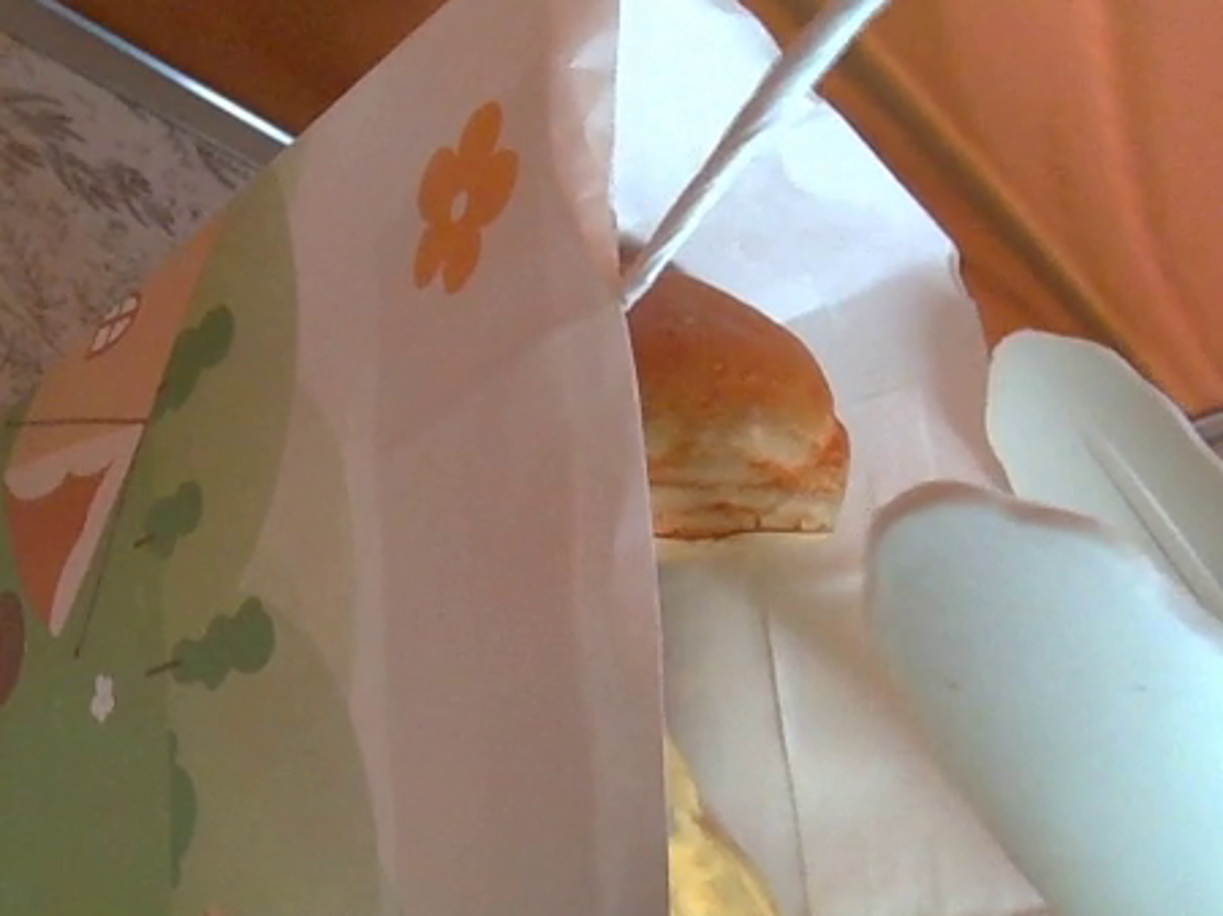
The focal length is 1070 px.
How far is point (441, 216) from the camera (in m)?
0.144
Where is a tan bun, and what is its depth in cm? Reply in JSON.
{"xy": [748, 441], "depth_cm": 16.5}
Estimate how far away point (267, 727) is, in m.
0.154
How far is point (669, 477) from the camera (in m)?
0.160
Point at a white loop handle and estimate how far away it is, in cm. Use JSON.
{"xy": [803, 63], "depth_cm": 13.0}
